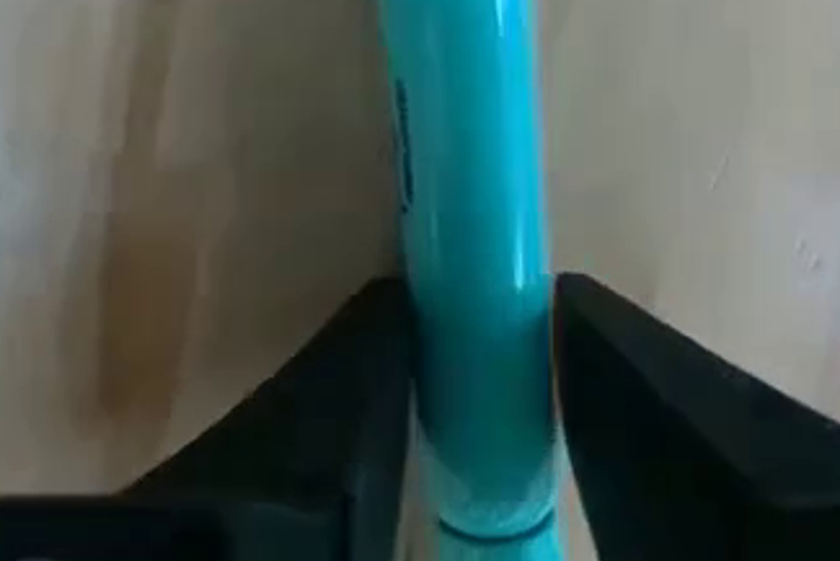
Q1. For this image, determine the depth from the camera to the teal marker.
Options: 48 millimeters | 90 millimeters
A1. 90 millimeters

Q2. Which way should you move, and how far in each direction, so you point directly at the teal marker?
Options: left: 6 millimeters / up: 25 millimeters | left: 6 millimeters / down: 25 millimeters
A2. left: 6 millimeters / up: 25 millimeters

